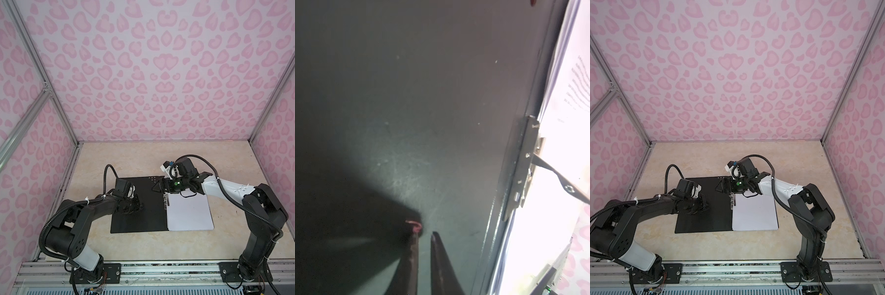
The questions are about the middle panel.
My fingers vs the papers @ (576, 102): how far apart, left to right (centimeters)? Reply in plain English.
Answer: To be in line with the papers @ (576, 102), the fingertips should slide 19 cm right.
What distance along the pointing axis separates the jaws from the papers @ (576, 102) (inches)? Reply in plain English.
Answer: Looking down the gripper's axis, the fingertips are behind the papers @ (576, 102) by 6 in.
